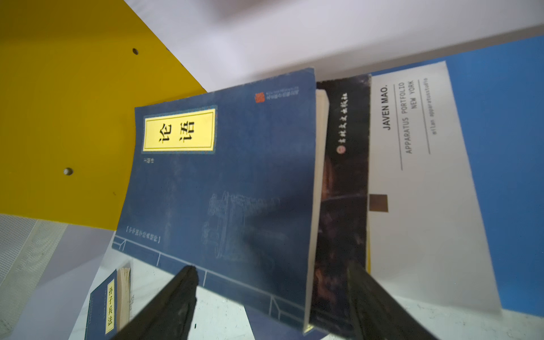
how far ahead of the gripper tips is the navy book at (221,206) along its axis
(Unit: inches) 1.8 in
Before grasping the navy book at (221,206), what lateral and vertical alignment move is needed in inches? left by 1.2 in, then up by 0.2 in
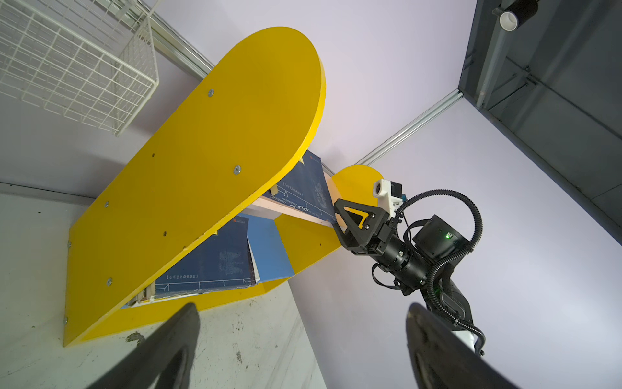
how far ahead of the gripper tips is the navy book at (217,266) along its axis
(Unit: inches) 9.1 in
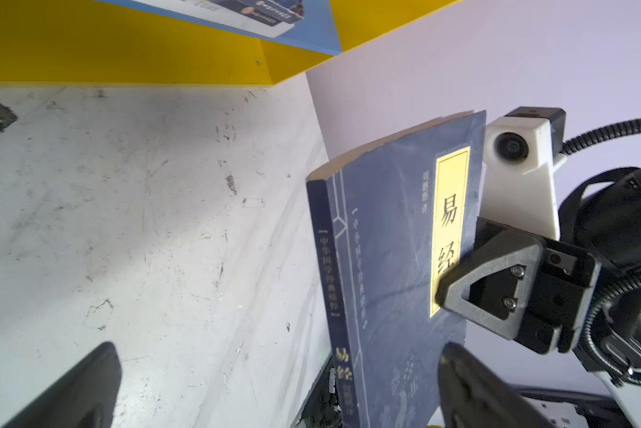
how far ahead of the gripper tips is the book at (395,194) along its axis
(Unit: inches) 2.4 in
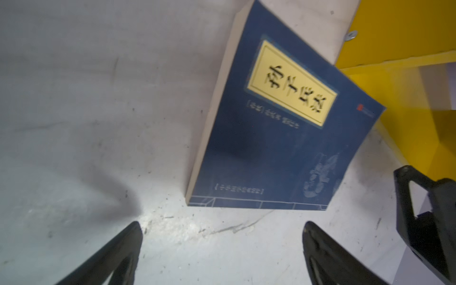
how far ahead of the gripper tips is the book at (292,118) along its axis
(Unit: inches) 2.5 in
